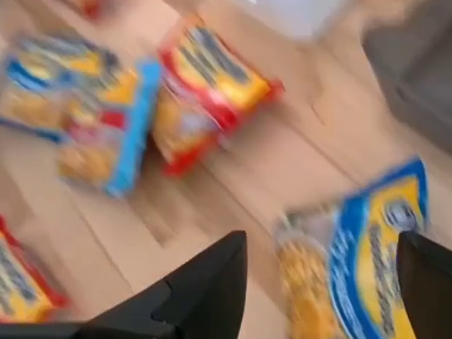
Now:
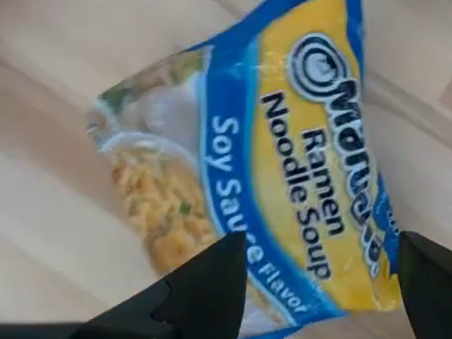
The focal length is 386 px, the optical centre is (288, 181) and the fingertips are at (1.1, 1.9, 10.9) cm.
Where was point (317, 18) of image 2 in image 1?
[401, 189]
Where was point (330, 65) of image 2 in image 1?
[406, 213]
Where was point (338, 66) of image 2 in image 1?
[410, 214]
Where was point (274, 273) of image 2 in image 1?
[360, 328]
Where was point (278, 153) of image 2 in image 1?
[372, 254]
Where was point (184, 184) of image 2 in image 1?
[316, 264]
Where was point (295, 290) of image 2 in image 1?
out of view
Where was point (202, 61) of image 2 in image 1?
[340, 203]
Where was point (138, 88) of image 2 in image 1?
[306, 213]
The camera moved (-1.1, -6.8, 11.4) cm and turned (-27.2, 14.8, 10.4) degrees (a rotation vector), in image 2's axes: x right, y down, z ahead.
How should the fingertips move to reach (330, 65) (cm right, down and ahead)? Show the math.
In image 1: (406, 213)
Lens distortion: small
With the camera's turn undone = (406, 213) rotated by (27.2, -14.8, -10.4) degrees = (294, 10)
Shift in y = 10 − 65 = -55 px
Pixels from centre = 10 − 181 = -171 px
Depth = (focal length × move down − pixels from centre × move ahead) ÷ shift = (386 × (-6.8) − (-171) × 11.4) ÷ (-55) = (-2624.8 − (-1949.4)) ÷ (-55) = -675.4 ÷ (-55) = 12.3 cm
Right of the camera = (x − centre x) × depth ÷ focal length = (330 − 288) × 12.3 ÷ 386 = 1.3 cm
Down from the camera = (y − centre y) × depth ÷ focal length = (65 − 181) × 12.3 ÷ 386 = -3.7 cm
Offset = (right, down, depth) − fingertips = (1.3, -3.7, 12.3) − (1.1, 1.9, 10.9) = (0.2, -5.6, 1.4) cm
Between the fingers? no
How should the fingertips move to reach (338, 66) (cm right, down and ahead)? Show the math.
In image 1: (410, 214)
Lens distortion: small
With the camera's turn undone = (410, 214) rotated by (27.2, -14.8, -10.4) degrees = (298, 11)
Shift in y = 11 − 66 = -55 px
Pixels from centre = 11 − 181 = -170 px
Depth = (focal length × move down − pixels from centre × move ahead) ÷ shift = (386 × (-6.8) − (-170) × 11.4) ÷ (-55) = (-2624.8 − (-1938)) ÷ (-55) = -686.8 ÷ (-55) = 12.5 cm
Right of the camera = (x − centre x) × depth ÷ focal length = (338 − 288) × 12.5 ÷ 386 = 1.6 cm
Down from the camera = (y − centre y) × depth ÷ focal length = (66 − 181) × 12.5 ÷ 386 = -3.7 cm
Offset = (right, down, depth) − fingertips = (1.6, -3.7, 12.5) − (1.1, 1.9, 10.9) = (0.5, -5.6, 1.6) cm
Between the fingers? no
